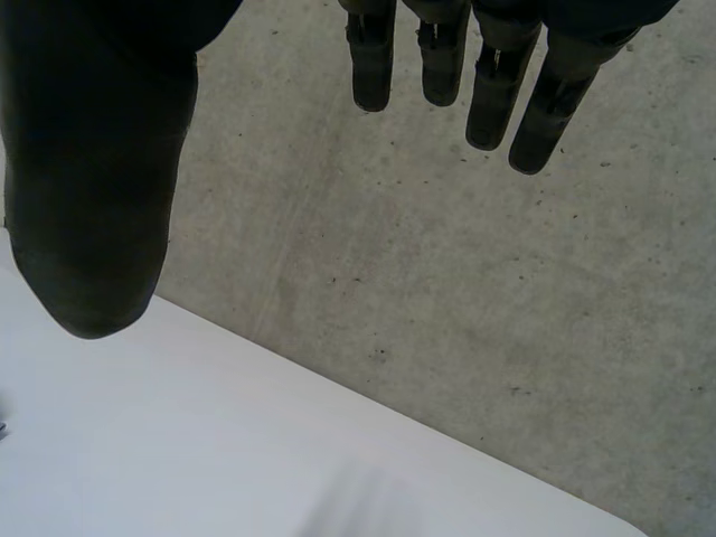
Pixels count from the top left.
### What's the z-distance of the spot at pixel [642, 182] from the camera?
580 mm

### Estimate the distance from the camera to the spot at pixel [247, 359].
673 mm

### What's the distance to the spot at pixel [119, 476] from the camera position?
374 mm

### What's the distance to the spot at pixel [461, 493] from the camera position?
523 mm

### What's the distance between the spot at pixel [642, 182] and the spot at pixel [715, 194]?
84 mm

